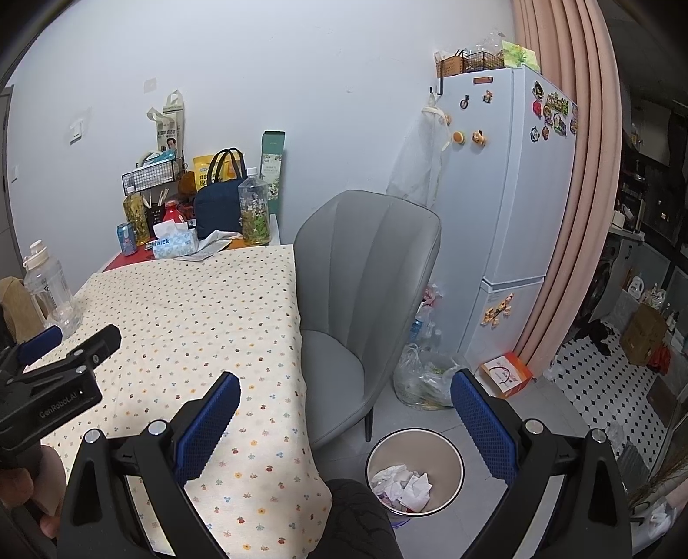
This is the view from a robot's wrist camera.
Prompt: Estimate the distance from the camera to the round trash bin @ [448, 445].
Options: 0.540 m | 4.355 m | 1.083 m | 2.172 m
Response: 0.540 m

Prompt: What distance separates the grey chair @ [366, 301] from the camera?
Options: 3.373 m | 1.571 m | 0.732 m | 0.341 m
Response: 0.732 m

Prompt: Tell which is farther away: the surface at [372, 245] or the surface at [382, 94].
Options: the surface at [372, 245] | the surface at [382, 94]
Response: the surface at [382, 94]

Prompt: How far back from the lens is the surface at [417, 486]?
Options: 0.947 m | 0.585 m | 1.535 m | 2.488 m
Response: 0.585 m

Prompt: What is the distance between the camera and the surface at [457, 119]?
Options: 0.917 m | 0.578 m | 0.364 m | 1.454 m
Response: 0.917 m

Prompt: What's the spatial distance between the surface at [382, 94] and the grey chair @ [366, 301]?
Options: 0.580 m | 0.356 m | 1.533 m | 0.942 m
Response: 0.942 m

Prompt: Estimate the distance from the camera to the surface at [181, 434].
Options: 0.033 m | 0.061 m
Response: 0.061 m

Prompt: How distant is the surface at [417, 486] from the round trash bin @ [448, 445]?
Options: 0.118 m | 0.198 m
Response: 0.198 m

